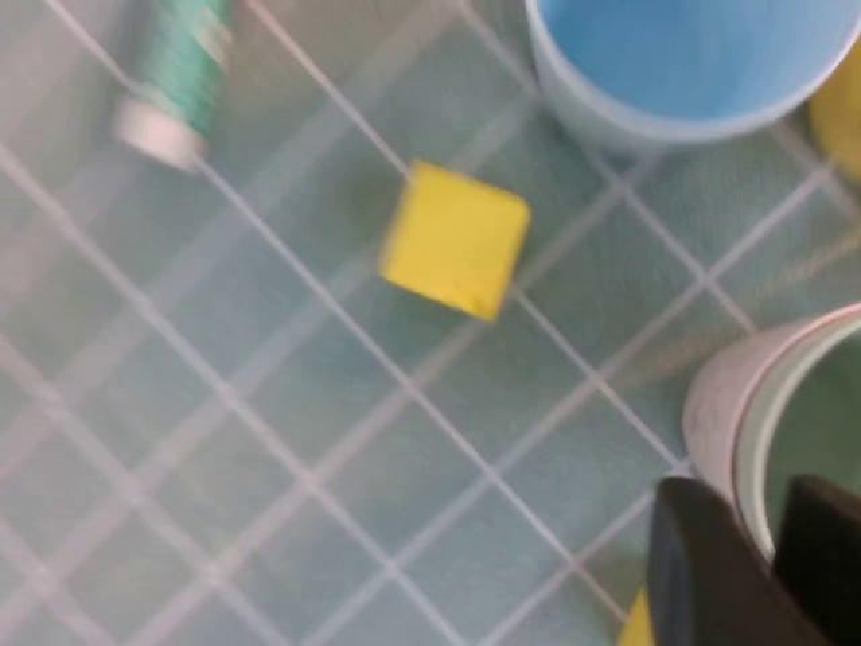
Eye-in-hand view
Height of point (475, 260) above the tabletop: 4cm
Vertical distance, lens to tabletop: 29cm
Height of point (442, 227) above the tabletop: 4cm
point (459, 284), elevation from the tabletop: 4cm
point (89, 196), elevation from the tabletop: 0cm
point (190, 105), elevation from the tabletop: 2cm
